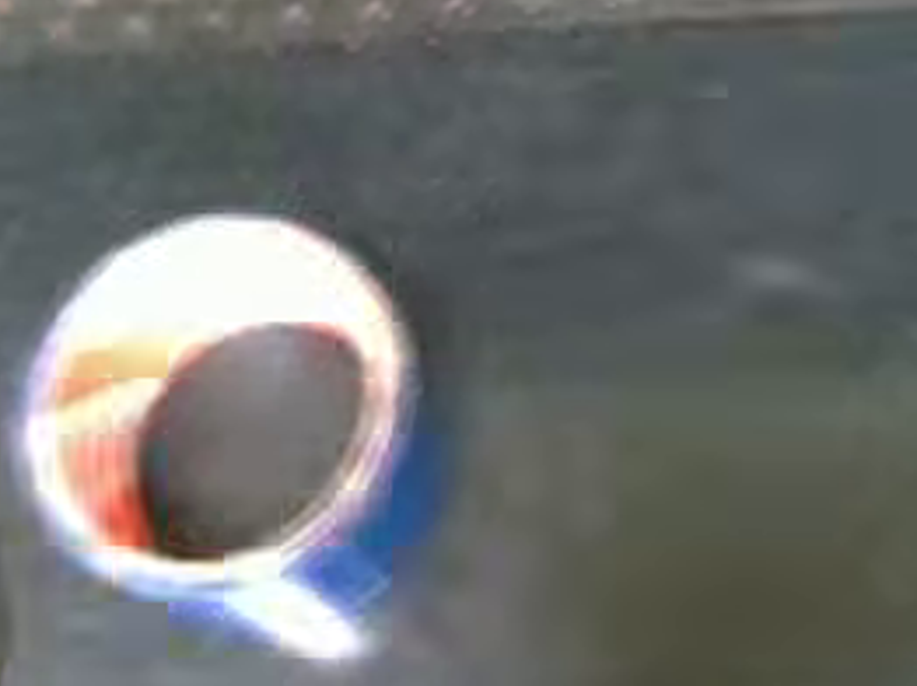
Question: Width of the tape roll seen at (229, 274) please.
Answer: ~10.0 cm

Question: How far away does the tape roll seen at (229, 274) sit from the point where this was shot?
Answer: ~29.4 cm

